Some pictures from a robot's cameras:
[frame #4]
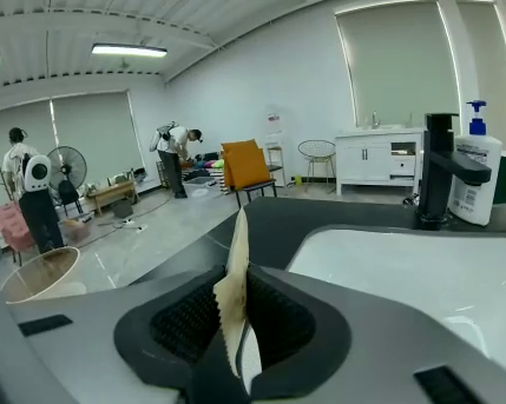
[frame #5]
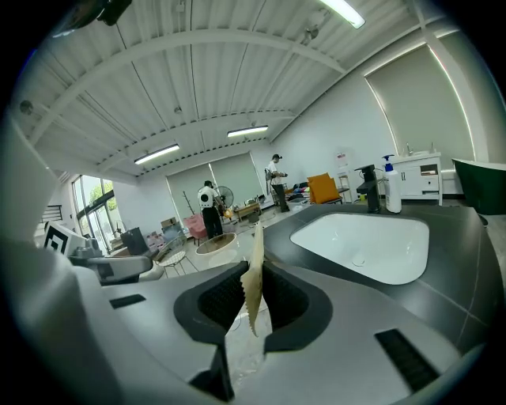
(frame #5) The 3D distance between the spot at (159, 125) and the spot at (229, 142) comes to 2.7 meters.
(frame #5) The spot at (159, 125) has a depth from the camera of 1.9 meters.
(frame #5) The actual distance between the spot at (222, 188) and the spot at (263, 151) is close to 2.5 meters.
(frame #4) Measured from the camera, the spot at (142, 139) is 3.7 meters away.
